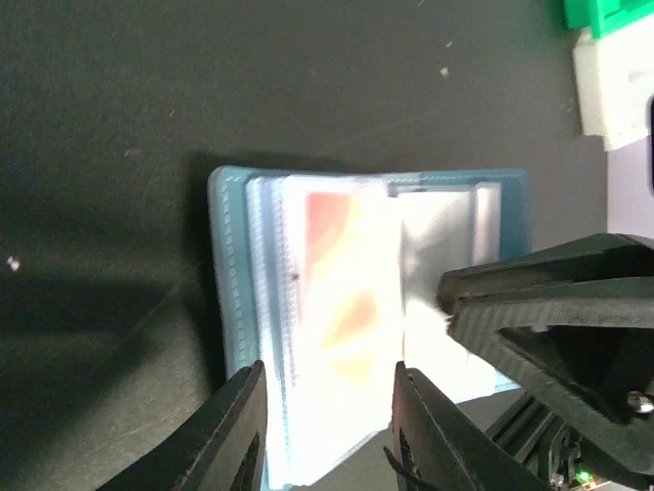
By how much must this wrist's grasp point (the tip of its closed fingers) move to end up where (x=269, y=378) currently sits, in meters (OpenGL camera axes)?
(-0.017, -0.004, -0.019)

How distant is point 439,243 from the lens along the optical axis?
16.4 cm

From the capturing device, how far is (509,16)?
0.927ft

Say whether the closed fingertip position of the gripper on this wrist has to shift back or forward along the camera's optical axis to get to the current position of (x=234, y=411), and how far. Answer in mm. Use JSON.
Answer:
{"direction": "back", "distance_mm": 27}

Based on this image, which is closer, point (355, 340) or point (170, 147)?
point (170, 147)

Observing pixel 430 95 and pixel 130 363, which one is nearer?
pixel 130 363

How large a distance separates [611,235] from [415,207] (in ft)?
0.28

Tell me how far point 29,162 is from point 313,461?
111 mm

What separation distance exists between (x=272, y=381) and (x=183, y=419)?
0.03m

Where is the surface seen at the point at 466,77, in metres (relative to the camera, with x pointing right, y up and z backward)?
(0.081, 0.101, -0.235)

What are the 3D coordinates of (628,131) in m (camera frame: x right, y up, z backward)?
(0.321, 0.126, -0.424)

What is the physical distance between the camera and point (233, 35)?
0.396 ft

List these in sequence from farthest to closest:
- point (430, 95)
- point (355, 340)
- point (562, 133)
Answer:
point (562, 133), point (430, 95), point (355, 340)

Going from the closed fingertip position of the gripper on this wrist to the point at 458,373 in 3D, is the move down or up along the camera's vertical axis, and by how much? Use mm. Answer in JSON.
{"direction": "down", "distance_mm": 21}

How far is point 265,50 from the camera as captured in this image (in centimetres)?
12.9

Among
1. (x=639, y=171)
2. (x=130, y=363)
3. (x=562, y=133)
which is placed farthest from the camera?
(x=639, y=171)

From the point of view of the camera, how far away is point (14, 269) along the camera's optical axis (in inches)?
3.27

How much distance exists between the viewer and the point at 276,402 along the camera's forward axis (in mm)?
117

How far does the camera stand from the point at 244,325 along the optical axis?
0.11 m

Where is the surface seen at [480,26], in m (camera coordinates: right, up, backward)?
(0.095, 0.140, -0.249)

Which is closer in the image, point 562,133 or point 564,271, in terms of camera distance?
point 564,271

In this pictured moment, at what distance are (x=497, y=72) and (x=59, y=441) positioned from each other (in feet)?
0.98

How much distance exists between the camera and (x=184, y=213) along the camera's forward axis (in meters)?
0.11

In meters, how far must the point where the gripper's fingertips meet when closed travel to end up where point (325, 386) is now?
0.03

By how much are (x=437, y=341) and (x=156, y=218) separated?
120mm

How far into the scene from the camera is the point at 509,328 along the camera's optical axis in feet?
0.47

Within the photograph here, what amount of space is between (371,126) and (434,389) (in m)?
0.12
